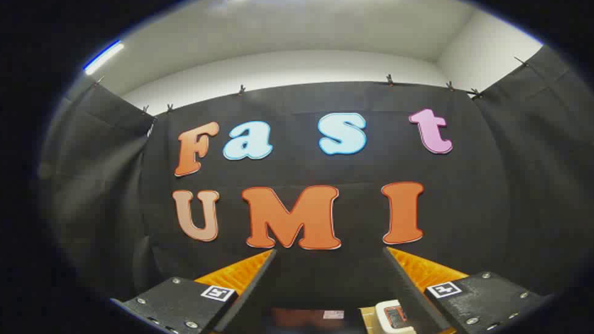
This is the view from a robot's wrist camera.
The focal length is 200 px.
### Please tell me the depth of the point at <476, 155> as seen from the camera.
Approx. 65.3 centimeters.

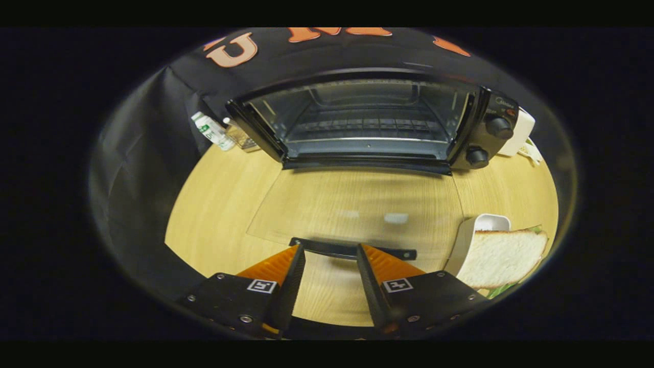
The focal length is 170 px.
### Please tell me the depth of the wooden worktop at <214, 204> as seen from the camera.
Approx. 39.8 centimeters.

